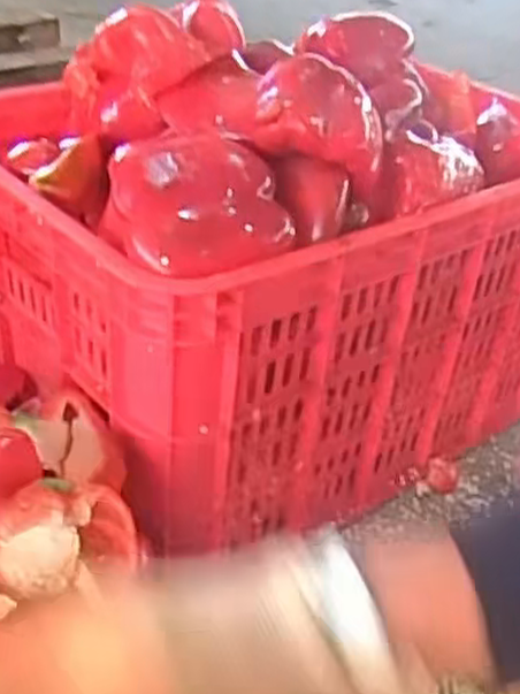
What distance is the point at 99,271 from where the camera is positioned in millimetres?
495

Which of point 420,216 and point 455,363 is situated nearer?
point 420,216

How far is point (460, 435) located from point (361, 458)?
16.9 centimetres

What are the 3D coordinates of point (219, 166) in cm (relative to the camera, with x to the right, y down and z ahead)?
(-2.4, -10.6, 50.7)

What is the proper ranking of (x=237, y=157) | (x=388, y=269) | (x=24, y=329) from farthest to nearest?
(x=24, y=329)
(x=388, y=269)
(x=237, y=157)

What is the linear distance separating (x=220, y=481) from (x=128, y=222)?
19.1cm

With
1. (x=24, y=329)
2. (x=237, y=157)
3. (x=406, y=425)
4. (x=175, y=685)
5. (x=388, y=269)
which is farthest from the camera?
(x=406, y=425)

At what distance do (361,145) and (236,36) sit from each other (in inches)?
4.64

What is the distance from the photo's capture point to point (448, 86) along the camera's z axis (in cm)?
77.9

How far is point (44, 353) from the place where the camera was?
2.051ft

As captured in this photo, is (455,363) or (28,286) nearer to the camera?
(28,286)

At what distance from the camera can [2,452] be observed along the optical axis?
48.5 centimetres

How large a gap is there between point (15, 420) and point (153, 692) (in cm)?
34.0

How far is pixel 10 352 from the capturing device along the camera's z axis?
670 millimetres

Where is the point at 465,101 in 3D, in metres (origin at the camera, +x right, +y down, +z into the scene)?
(0.195, -0.232, 0.809)

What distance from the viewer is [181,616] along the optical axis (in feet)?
0.926

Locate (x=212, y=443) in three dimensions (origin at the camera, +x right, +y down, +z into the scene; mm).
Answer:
(-31, 63, 551)

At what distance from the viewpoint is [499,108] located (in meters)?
0.775

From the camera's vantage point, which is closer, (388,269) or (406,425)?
(388,269)

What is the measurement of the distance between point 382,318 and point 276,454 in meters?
0.127

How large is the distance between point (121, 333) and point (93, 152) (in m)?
0.147

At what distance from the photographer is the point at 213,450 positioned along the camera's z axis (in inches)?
21.90

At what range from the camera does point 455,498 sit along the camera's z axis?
0.769 m
